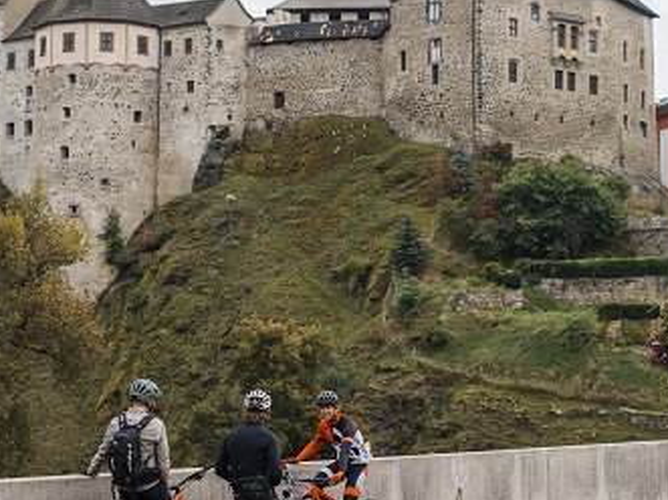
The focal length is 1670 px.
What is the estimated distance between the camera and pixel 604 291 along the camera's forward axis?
75.0m

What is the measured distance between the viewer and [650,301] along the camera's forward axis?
2866 inches

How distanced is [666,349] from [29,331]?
91.4 ft

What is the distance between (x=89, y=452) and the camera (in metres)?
78.0

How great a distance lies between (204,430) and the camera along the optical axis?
70014 millimetres

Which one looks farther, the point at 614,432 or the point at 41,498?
the point at 614,432

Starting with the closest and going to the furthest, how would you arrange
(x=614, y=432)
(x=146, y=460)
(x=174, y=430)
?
(x=146, y=460), (x=614, y=432), (x=174, y=430)

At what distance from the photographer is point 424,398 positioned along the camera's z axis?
222 ft

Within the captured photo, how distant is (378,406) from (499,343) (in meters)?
5.81

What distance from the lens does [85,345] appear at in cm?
5769

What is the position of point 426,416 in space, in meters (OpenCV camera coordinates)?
(3.67, 6.60, 66.69)

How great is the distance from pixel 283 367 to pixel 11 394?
16.3 metres

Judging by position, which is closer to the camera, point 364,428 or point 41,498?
point 41,498

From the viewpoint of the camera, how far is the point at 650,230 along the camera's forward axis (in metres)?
80.3

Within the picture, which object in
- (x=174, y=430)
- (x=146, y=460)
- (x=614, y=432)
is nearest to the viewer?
(x=146, y=460)

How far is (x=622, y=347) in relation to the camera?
2674 inches

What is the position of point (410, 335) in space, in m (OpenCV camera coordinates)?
(3.31, 3.71, 72.73)

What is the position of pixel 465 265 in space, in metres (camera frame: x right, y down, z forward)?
(6.11, 0.71, 78.59)

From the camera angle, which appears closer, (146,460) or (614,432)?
(146,460)

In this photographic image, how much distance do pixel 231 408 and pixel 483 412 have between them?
11.7 meters

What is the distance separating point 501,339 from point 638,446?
45.2 metres

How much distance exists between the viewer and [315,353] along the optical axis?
7067 cm

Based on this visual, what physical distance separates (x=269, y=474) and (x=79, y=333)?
4306 centimetres
